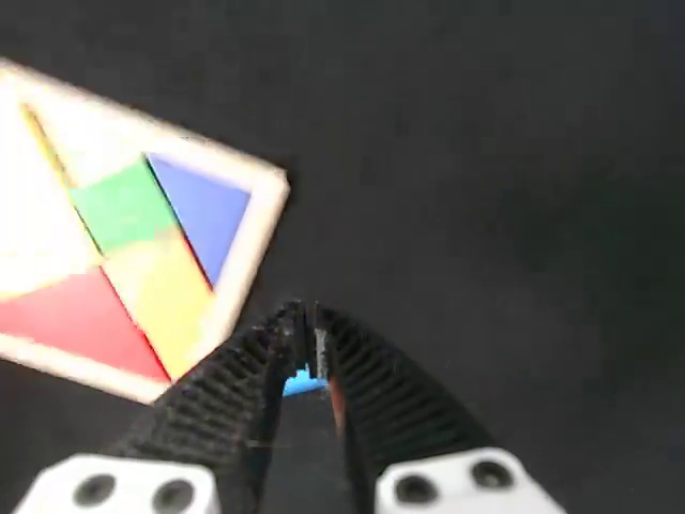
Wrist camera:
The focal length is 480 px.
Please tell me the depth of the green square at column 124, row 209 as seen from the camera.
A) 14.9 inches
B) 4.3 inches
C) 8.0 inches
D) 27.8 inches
C) 8.0 inches
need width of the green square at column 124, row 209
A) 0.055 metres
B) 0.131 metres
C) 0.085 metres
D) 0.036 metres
D) 0.036 metres
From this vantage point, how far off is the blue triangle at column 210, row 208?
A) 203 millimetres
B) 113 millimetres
A) 203 millimetres
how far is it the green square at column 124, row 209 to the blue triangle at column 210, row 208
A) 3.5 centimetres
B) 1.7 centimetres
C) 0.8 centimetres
A) 3.5 centimetres
